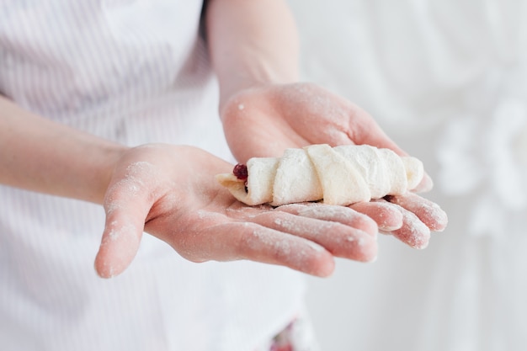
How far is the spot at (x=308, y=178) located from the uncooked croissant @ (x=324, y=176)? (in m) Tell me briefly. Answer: 0.014 m
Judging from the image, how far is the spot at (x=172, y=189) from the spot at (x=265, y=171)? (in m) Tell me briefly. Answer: Roughly 0.068 m.
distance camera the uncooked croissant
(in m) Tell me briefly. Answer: About 0.523 m from the camera.
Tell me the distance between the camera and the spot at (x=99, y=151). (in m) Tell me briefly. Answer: Roughly 0.527 m from the viewpoint.
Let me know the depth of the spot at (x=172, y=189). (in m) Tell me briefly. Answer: Roughly 0.483 m from the viewpoint.
